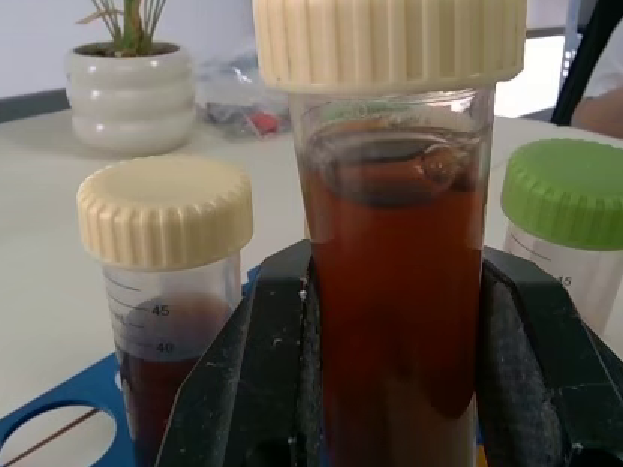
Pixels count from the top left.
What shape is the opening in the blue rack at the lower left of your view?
The opening is round.
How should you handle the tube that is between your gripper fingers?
Keep it upright and move it smoothly with a steady, gentle grip so the liquid doesn't slosh or spill.
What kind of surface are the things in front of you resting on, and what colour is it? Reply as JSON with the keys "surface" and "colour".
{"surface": "table", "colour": "white"}
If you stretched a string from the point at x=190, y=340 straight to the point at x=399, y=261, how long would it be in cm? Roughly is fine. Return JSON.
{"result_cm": 7}
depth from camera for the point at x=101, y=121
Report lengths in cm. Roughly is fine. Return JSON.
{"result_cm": 47}
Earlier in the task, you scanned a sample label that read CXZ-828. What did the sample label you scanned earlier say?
The sample label read CXZ-828.
